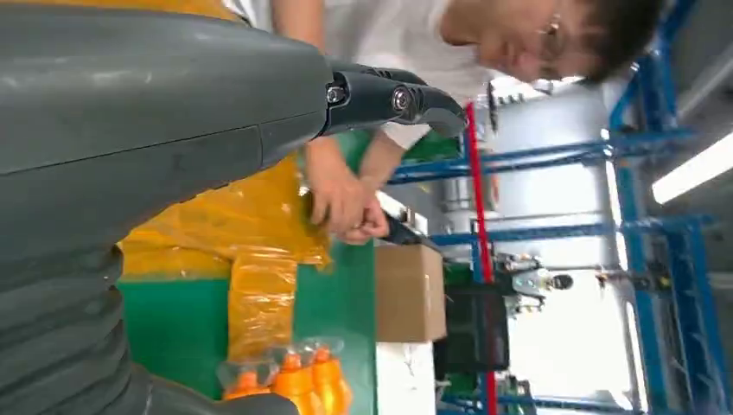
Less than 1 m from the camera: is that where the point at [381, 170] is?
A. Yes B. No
A
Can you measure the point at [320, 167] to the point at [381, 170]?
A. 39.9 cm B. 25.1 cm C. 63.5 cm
B
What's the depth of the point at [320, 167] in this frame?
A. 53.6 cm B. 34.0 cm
A
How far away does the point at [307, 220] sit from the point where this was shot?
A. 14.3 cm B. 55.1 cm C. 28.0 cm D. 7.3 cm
B
